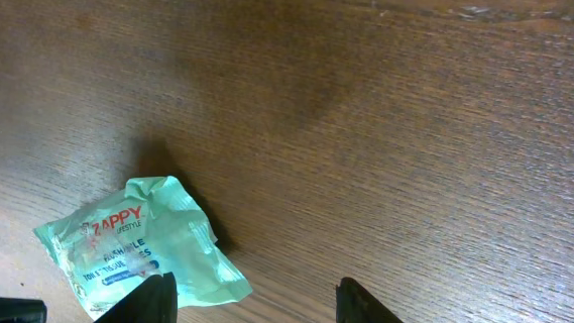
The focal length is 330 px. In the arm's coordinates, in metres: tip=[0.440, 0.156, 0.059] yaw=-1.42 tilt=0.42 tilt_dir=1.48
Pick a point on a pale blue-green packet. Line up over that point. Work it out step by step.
Pale blue-green packet: at (138, 235)
Going straight down, the gripper lands at: (306, 207)
Offset right in the picture ≈ -0.074 m
Offset up in the picture ≈ -0.017 m
Picture right, in the arm's axes = (cos(yaw), sin(yaw)) = (cos(-1.42), sin(-1.42)) = (0.150, -0.989)
Picture up, in the arm's axes = (-sin(yaw), cos(yaw)) = (0.989, 0.150)
Move = offset right × picture right + offset up × picture up = -0.074 × (0.150, -0.989) + (-0.017) × (0.989, 0.150) = (-0.028, 0.071) m
Target = tip + move = (0.440, 0.156) + (-0.028, 0.071) = (0.412, 0.227) m
Distance to move = √((-0.028)² + 0.071²) = 0.076 m
Lined up to begin with (within 0.02 m)? 0.076 ≥ 0.02, so no
